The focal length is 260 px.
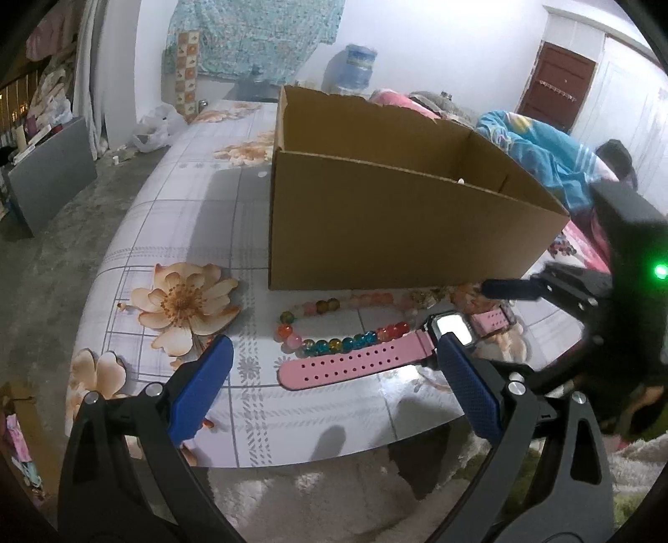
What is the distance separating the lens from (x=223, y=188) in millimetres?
274

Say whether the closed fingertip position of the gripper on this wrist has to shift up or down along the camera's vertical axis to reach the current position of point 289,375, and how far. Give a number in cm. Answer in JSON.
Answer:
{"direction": "down", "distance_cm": 3.6}

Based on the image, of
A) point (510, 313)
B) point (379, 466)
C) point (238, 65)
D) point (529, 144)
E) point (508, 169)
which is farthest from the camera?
point (238, 65)

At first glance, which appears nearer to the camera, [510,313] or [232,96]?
[510,313]

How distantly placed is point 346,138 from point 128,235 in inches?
11.64

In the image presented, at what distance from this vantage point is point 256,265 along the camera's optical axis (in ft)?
0.696

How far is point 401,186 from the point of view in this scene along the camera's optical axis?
0.448ft

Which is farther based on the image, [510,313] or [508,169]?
[508,169]

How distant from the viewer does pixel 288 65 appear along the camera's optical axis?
5.195ft

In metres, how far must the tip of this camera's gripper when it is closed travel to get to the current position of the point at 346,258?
0.066

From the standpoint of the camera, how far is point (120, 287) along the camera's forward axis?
156 millimetres

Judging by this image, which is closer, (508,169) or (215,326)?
(215,326)

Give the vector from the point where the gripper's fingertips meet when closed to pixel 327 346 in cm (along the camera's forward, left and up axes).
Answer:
(4.0, 0.6, -2.1)

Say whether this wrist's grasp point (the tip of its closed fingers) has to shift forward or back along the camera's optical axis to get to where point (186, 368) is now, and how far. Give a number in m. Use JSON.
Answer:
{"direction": "back", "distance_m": 0.055}

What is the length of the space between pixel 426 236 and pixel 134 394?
0.230 meters

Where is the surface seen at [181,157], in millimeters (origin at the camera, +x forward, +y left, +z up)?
(308, 231, 164)

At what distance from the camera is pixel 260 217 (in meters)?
0.254

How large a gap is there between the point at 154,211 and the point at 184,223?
0.161 feet

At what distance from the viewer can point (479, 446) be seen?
138 millimetres

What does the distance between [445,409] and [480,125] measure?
37.52 inches

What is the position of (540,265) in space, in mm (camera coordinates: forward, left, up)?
(293, -304, 2)

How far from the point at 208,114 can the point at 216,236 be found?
1.439ft

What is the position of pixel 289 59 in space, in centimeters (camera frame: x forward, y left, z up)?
(154.6, 37.3, 166.9)

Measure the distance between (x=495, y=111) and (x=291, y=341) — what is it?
3.669 ft

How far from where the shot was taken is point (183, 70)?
1.208m

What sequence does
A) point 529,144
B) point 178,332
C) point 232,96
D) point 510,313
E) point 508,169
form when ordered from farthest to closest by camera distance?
point 232,96
point 529,144
point 508,169
point 510,313
point 178,332

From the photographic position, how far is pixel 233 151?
344 millimetres
